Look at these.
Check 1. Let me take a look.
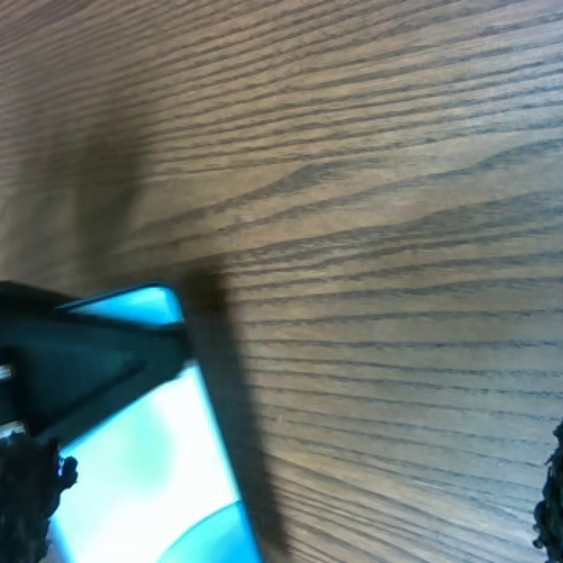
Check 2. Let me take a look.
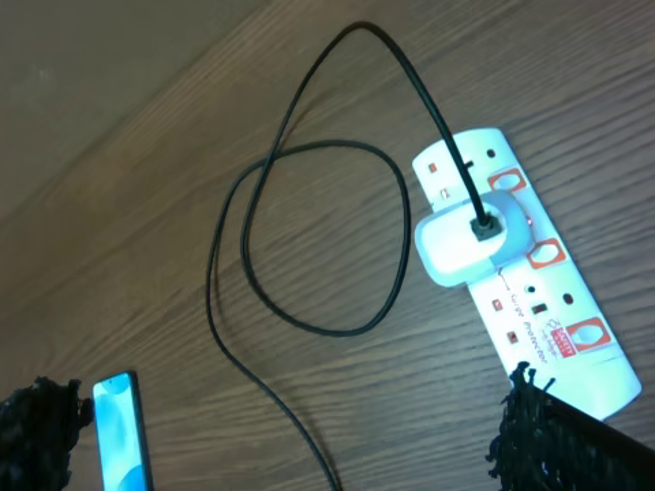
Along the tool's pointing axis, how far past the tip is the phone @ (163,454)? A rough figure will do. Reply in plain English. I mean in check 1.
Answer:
9 cm.
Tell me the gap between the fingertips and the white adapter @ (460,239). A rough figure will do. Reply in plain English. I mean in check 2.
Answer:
My estimate: 22 cm.
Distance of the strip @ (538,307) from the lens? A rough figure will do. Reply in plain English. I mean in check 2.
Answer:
I'd say 28 cm.
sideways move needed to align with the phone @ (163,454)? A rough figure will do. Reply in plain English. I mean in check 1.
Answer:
About 6 cm left, I think.
